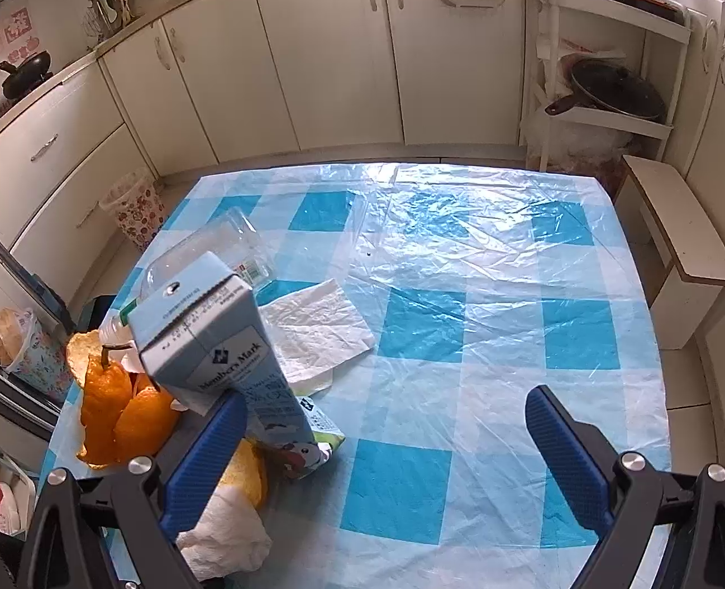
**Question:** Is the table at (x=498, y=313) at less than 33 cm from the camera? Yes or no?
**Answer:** yes

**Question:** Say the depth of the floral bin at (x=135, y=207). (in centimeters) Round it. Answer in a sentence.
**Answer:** Along the camera's viewing axis, the floral bin at (x=135, y=207) is 95 cm out.

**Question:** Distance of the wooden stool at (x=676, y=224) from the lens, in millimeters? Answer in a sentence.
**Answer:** Seen from the camera, the wooden stool at (x=676, y=224) lies at a depth of 434 mm.

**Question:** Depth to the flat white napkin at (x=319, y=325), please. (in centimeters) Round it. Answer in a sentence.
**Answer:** The flat white napkin at (x=319, y=325) has a depth from the camera of 24 cm.

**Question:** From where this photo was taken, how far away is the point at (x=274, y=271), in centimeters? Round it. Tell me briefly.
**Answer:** The point at (x=274, y=271) sits 29 cm from the camera.

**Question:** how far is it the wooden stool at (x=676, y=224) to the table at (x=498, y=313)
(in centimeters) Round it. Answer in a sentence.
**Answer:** The real-world distance between the wooden stool at (x=676, y=224) and the table at (x=498, y=313) is approximately 56 cm.

